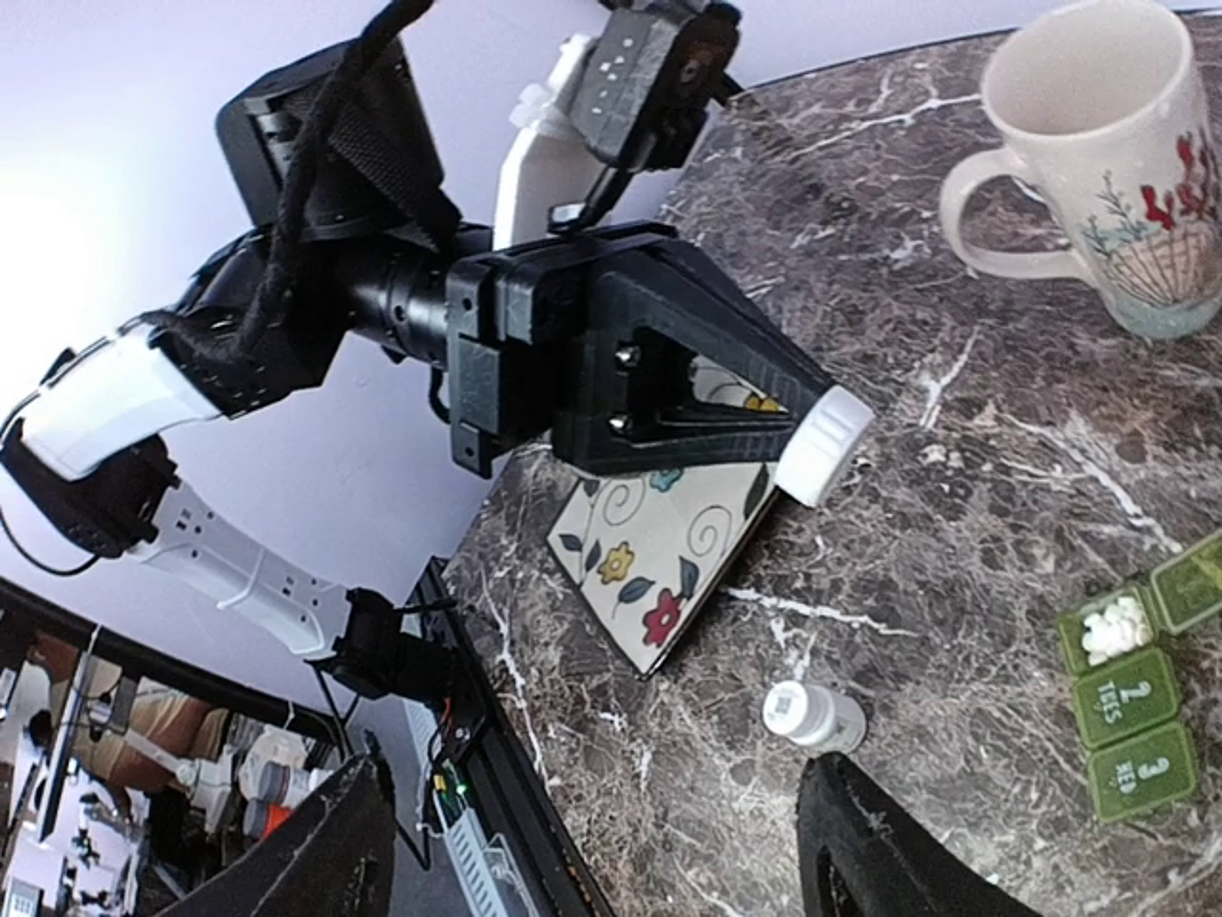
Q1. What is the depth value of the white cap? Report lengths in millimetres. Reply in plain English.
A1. 151 mm, roughly.

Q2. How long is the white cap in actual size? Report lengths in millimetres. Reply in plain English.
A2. I'd guess 30 mm.

